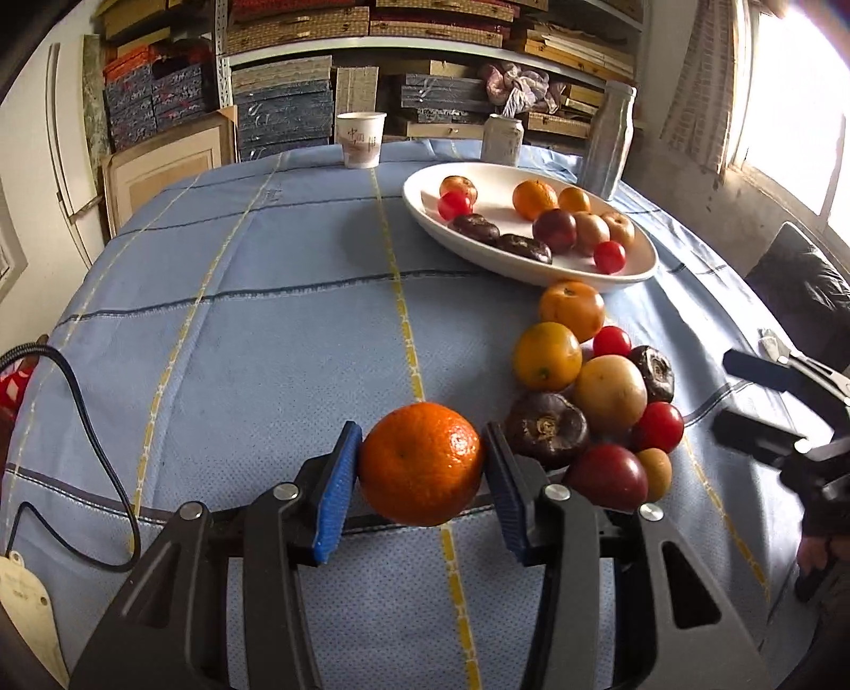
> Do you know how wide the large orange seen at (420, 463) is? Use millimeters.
41 mm.
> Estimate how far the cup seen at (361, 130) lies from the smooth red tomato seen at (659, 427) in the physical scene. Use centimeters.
47.6 cm.
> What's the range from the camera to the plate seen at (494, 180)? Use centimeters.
36.0 cm.
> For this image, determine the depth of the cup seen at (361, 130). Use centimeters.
38.1 cm.
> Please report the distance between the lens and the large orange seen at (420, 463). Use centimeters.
9.8 cm.
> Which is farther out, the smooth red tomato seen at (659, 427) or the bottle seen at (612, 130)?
The bottle.
